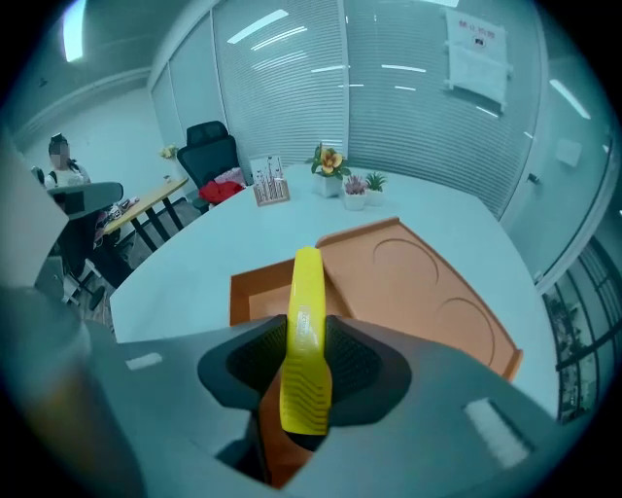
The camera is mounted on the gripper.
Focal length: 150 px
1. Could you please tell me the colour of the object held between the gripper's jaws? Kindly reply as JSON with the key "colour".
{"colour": "yellow"}
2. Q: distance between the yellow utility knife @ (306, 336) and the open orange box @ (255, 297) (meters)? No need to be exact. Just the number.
0.14
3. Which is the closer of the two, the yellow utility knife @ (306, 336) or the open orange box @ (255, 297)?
yellow utility knife
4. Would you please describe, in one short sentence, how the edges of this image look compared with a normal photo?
The view is strongly curved like a fisheye image, with dark corners.
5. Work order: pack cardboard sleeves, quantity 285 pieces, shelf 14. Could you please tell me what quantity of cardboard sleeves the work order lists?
285 pieces
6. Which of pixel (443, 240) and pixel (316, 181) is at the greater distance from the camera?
pixel (316, 181)
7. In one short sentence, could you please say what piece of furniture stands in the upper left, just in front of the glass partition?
It is a black office chair.
